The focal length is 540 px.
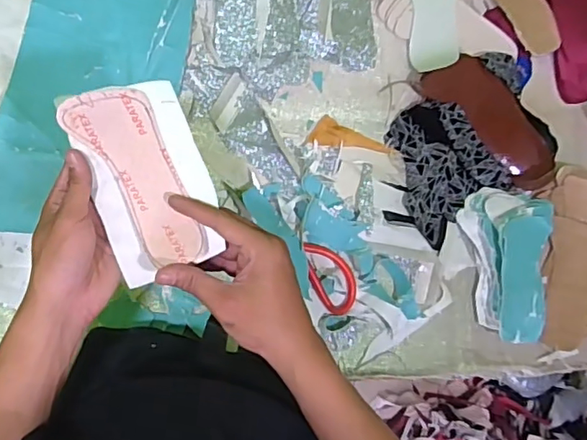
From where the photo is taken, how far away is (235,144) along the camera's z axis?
68.2 centimetres

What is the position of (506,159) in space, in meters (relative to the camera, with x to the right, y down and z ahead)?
(0.262, -0.077, 0.739)

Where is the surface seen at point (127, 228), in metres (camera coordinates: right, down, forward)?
(-0.140, 0.007, 0.437)

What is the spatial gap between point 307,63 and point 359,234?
22.8 cm

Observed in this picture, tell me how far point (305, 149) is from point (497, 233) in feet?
0.856

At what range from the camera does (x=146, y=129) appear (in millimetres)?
436

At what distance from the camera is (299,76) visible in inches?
27.66

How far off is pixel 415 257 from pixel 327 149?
0.175 metres

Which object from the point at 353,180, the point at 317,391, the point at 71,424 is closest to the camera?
the point at 71,424

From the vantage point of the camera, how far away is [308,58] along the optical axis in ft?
2.305

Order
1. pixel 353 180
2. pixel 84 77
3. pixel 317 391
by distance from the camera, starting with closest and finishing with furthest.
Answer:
pixel 317 391
pixel 84 77
pixel 353 180

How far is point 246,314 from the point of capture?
409mm

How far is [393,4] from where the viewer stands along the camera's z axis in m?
0.734

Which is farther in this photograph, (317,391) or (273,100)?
(273,100)

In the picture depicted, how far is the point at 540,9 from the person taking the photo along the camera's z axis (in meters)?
0.759

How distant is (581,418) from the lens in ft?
5.422

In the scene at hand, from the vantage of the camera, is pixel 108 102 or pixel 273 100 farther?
pixel 273 100

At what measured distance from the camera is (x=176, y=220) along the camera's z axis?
0.433 meters

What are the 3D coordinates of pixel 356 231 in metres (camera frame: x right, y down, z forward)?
(0.075, 0.014, 0.701)

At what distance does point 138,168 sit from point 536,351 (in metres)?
0.581

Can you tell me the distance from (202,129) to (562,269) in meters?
0.500

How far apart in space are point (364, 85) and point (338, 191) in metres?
0.144

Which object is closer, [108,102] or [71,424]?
[71,424]
